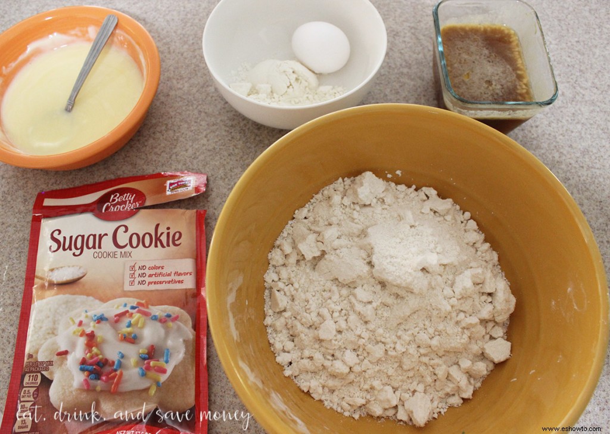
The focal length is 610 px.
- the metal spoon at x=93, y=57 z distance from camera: 0.555 m.
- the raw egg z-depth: 0.544 m.
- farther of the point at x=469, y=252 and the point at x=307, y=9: The point at x=307, y=9.
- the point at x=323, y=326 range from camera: 0.457 m.
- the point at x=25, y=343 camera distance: 0.498 m.
